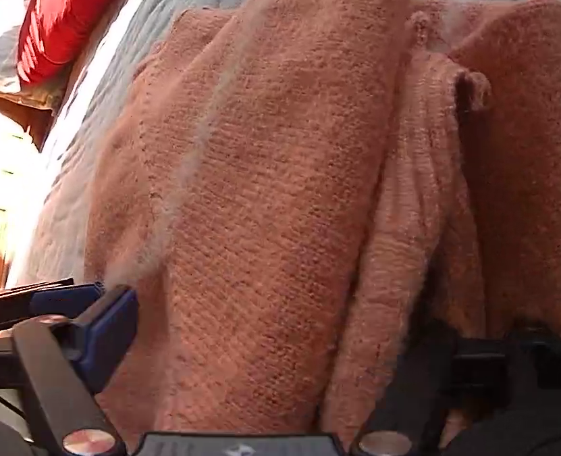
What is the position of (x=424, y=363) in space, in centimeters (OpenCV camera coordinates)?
(2.5, 2.4, 8.3)

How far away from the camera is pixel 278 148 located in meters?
0.111

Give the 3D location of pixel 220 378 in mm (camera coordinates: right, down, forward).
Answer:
(-13, 34, 109)

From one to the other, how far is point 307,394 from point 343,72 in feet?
0.232

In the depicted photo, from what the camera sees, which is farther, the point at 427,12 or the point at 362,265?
the point at 427,12

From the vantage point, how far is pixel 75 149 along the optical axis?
2.500ft

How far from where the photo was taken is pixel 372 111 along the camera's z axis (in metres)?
0.106

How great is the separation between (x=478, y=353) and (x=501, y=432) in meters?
0.023

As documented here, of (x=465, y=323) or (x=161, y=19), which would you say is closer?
(x=465, y=323)

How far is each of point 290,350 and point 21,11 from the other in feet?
5.779

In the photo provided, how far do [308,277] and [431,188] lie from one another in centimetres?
3.2

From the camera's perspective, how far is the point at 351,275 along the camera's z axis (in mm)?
106

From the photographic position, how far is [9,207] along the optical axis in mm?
1415

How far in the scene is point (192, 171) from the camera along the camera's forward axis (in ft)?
0.468

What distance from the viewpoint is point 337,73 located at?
0.356 feet

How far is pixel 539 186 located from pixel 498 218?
0.040 feet

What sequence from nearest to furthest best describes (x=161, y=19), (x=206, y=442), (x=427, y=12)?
(x=206, y=442) < (x=427, y=12) < (x=161, y=19)

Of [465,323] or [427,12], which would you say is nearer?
[465,323]

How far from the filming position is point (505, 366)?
0.080 m

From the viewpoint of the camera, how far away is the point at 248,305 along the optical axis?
10.8 cm

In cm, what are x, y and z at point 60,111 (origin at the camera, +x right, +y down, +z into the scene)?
(-56.4, -29.3, 118.3)

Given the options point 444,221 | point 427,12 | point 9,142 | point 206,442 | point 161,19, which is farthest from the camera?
point 9,142

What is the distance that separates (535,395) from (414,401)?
0.020 m
